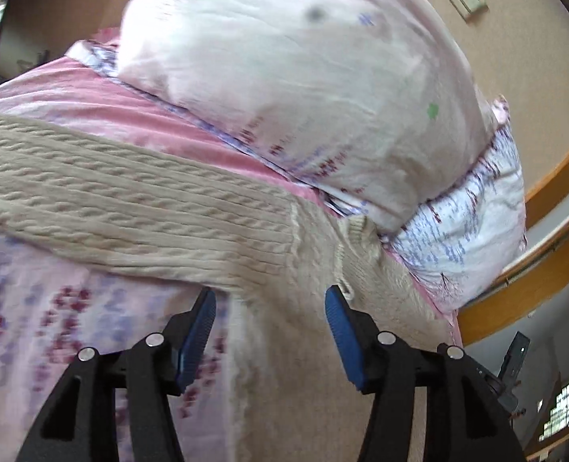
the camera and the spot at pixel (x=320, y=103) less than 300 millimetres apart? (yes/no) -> Yes
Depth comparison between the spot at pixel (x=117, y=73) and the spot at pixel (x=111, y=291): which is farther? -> The spot at pixel (x=117, y=73)
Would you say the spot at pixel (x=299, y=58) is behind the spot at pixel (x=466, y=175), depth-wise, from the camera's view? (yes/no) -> No
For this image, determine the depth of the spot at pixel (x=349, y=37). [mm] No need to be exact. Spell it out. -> One hundred eighty-two millimetres
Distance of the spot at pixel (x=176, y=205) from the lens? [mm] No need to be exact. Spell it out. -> One hundred seventy-eight millimetres
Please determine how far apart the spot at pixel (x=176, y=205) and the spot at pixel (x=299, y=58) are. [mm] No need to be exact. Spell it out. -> One hundred seventy-seven millimetres
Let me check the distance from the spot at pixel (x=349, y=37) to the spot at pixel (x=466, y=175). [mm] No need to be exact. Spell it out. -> Three hundred forty-six millimetres
